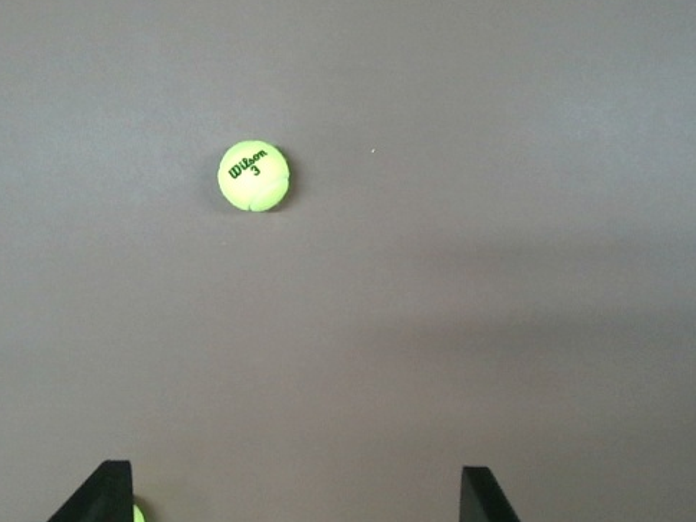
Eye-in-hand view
the lettered ball at (x=253, y=174) range from camera = 20.5 inches
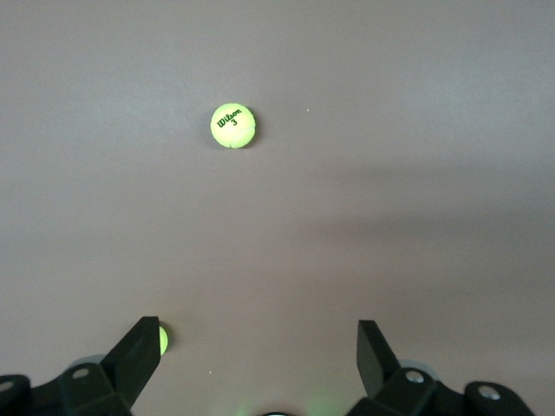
the ball at (x=233, y=126) range from camera = 19.5 inches
